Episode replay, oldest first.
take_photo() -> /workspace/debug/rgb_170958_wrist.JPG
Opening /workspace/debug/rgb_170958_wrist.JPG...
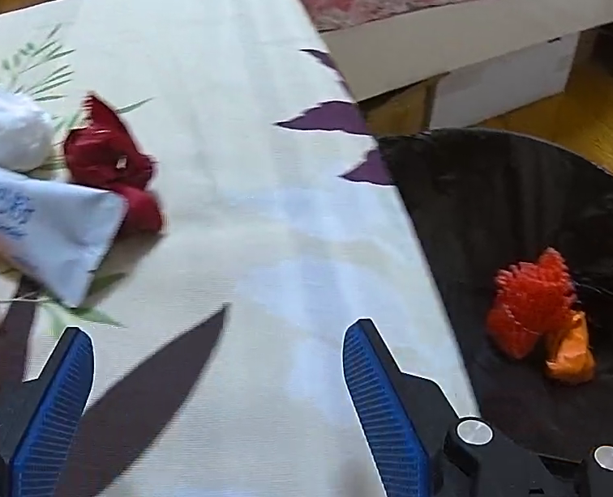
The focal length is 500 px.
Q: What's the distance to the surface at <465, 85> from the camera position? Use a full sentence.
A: The depth at the surface at <465, 85> is 114.6cm.
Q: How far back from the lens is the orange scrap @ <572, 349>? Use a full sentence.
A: The z-distance from the camera to the orange scrap @ <572, 349> is 32.6cm.
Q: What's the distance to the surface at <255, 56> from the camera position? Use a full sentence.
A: The picture puts the surface at <255, 56> at a depth of 27.9cm.
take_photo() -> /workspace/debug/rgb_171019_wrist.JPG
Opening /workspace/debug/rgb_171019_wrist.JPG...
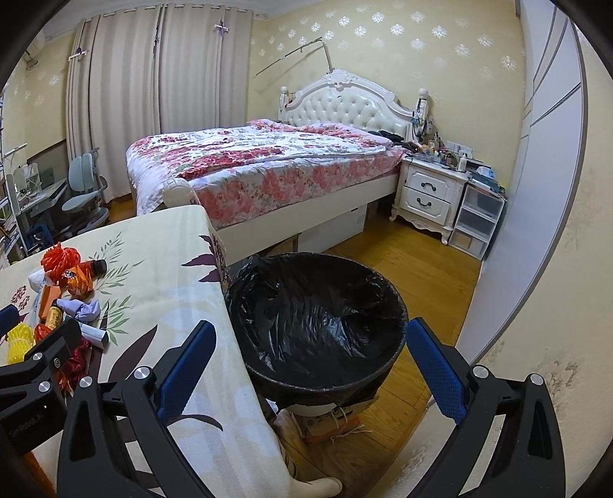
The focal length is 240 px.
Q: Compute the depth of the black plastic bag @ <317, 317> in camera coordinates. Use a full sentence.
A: Relative to the camera, the black plastic bag @ <317, 317> sits at a depth of 42.4cm.
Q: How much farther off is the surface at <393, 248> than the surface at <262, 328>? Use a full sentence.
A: Along the viewing axis, the surface at <393, 248> lies beyond the surface at <262, 328> by 120.7cm.
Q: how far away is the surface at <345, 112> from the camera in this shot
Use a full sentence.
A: In camera coordinates, the surface at <345, 112> has a depth of 209.9cm.
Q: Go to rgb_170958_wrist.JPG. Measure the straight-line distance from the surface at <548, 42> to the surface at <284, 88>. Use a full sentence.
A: The Euclidean distance from the surface at <548, 42> to the surface at <284, 88> measures 128.5cm.
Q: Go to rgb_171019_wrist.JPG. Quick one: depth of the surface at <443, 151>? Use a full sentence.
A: The surface at <443, 151> has a depth from the camera of 159.8cm.
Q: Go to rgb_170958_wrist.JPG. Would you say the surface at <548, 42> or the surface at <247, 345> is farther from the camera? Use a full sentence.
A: Comparing the surface at <548, 42> with the surface at <247, 345>, the object at greater depth is the surface at <548, 42>.
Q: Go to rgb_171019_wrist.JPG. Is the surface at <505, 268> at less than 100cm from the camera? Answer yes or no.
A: Yes.
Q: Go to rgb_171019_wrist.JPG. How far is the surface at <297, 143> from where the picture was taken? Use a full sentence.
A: The range from the camera to the surface at <297, 143> is 116.4cm.
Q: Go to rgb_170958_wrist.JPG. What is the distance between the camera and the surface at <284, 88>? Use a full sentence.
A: The distance between the camera and the surface at <284, 88> comes out to 25.9cm.
